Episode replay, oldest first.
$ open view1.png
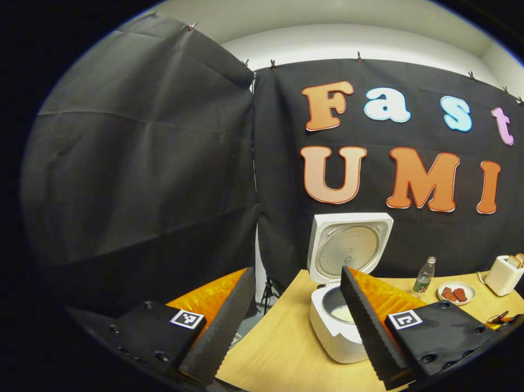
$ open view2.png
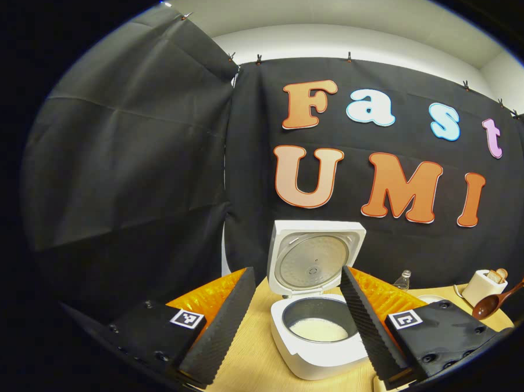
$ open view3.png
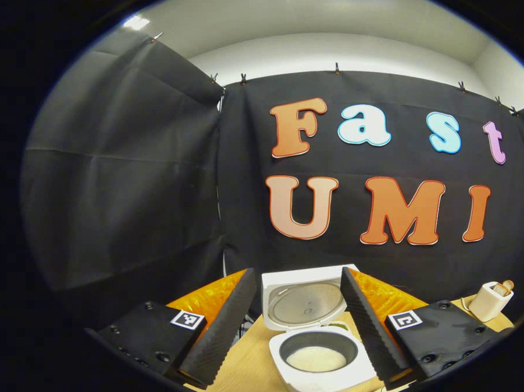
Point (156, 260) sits 580 mm from the camera.
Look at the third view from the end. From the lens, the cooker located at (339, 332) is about 279 mm away.
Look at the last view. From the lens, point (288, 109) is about 849 mm away.
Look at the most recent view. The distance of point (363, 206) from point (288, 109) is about 647 mm.
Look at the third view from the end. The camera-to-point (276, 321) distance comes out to 506 mm.
